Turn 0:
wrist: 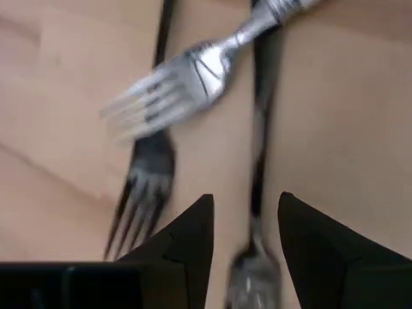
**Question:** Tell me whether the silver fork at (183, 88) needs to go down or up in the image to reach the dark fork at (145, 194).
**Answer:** down

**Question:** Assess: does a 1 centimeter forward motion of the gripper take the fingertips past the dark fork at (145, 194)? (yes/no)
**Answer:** no

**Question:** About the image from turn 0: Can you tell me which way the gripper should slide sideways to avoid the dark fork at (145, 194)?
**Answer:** right

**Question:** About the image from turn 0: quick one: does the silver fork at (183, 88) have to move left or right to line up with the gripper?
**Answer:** right

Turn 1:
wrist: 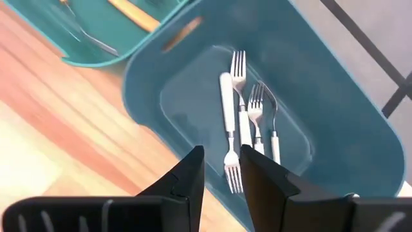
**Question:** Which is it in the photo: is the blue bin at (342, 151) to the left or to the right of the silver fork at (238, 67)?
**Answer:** right

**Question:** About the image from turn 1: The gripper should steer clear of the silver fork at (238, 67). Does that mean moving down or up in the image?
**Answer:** down

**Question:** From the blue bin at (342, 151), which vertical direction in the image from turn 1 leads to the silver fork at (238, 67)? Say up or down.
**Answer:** up

